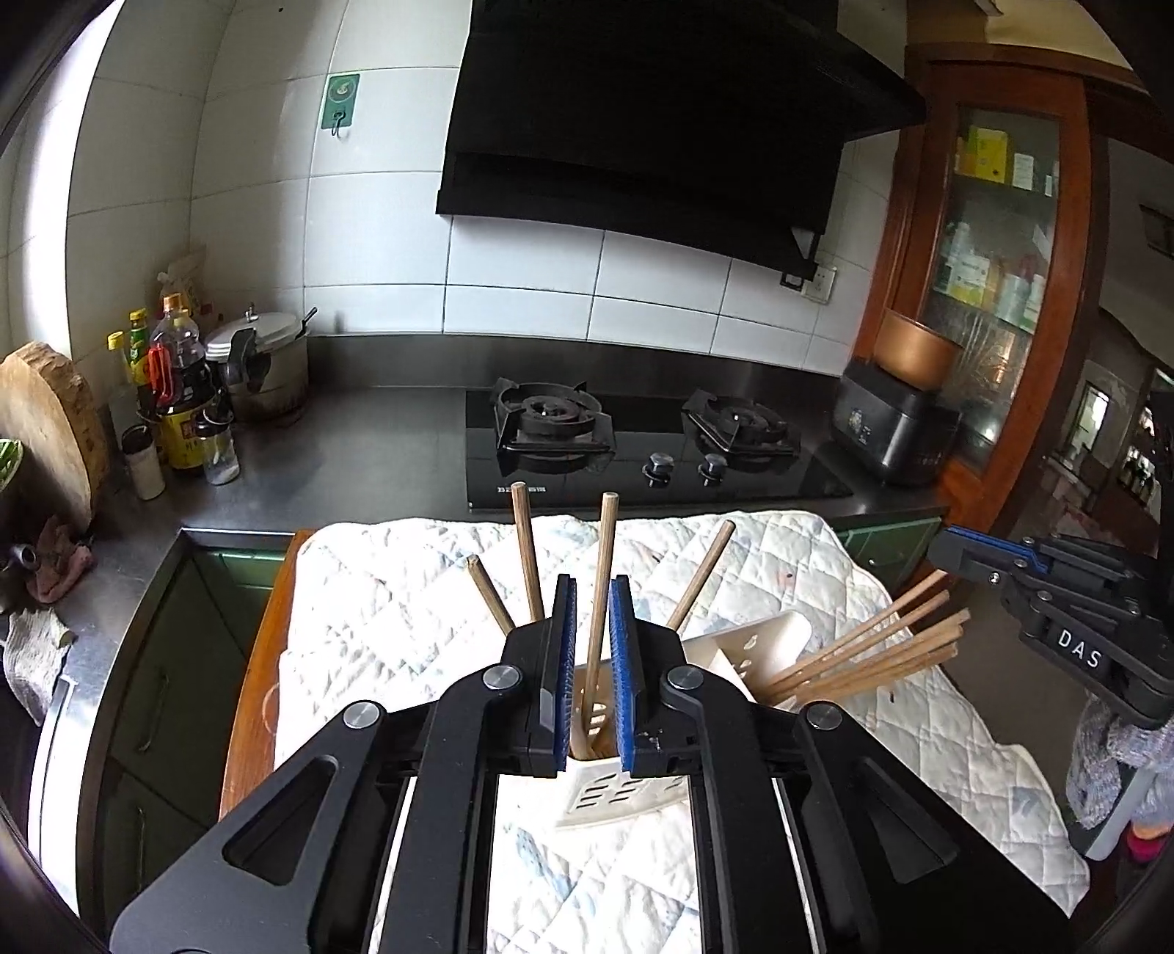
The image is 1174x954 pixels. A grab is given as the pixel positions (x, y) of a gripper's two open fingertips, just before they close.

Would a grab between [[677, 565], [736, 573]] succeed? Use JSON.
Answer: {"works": true}

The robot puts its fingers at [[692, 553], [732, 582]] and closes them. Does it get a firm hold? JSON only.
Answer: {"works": true}

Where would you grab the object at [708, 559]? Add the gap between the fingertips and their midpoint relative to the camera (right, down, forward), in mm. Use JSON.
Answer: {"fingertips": [[681, 563], [723, 590]], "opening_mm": 29, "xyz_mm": [61, 57, 243]}

